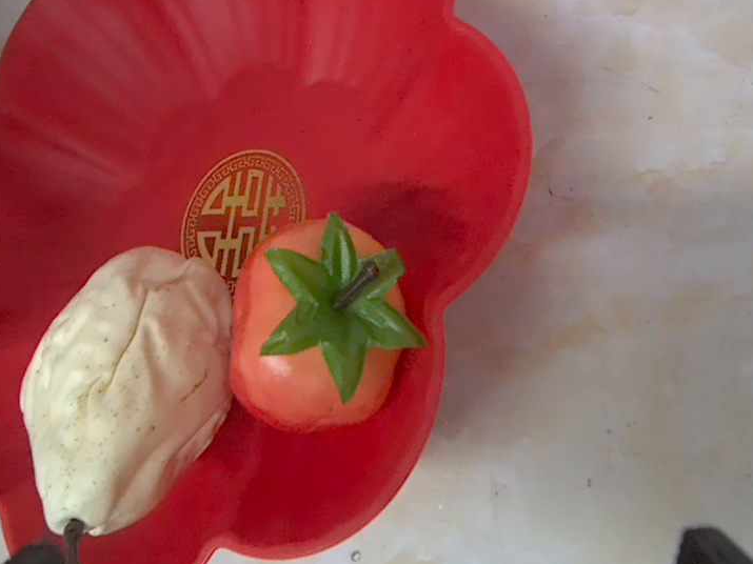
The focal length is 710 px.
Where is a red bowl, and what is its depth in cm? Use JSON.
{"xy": [245, 75], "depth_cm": 31.9}
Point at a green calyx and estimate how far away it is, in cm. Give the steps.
Pixel: (344, 316)
Endpoints: (268, 355), (401, 259)
Span in pixels = √((401 - 268)² + (355 - 259)²) = 164 px
Physical span ≈ 4.4 cm
Distance = focal length · physical span / span in pixels = 710 · 4.4 / 164 = 19.0 cm
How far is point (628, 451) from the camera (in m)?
0.209
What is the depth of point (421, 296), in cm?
21.3
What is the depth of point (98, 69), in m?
0.324
